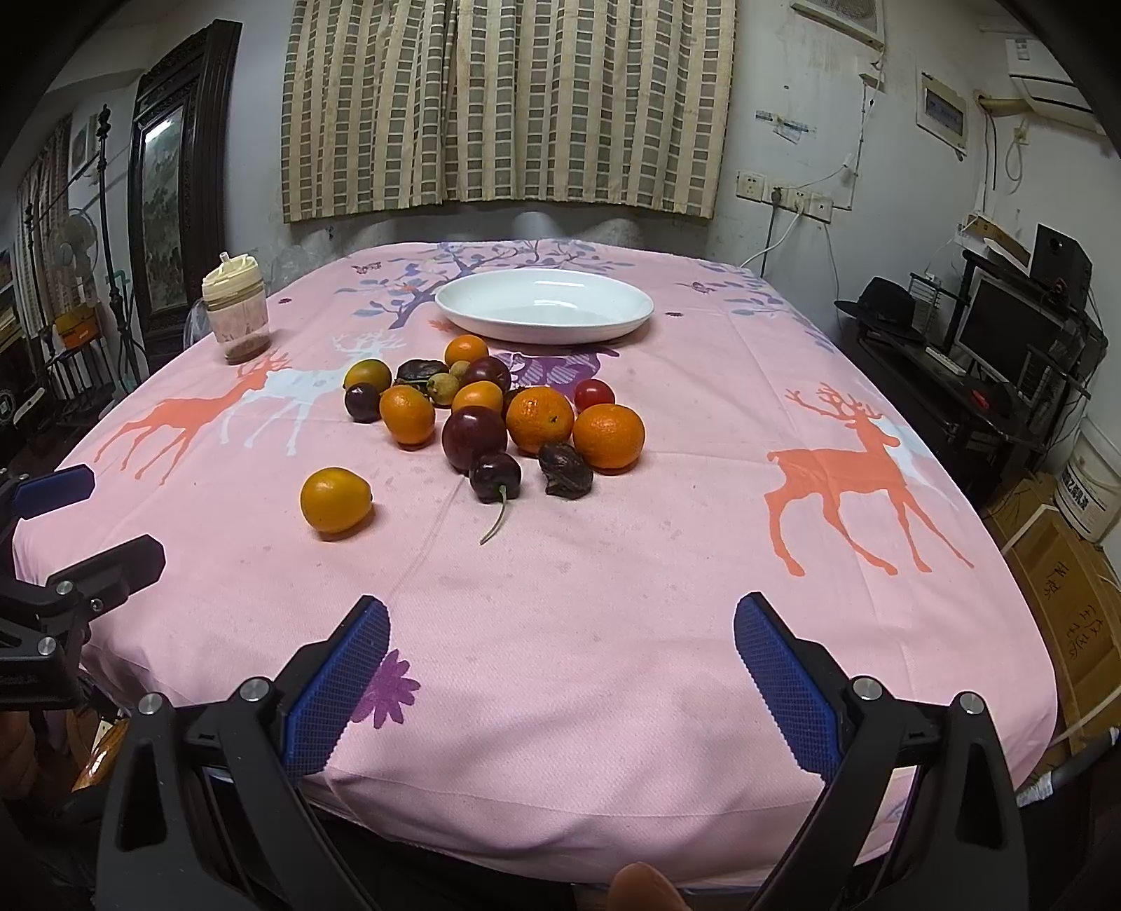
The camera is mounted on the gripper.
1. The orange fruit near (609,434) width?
about 4.4 centimeters
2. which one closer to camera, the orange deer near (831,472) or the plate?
the orange deer
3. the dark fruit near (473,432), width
about 3.9 centimeters
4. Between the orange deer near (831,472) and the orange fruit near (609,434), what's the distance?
about 17.5 centimeters
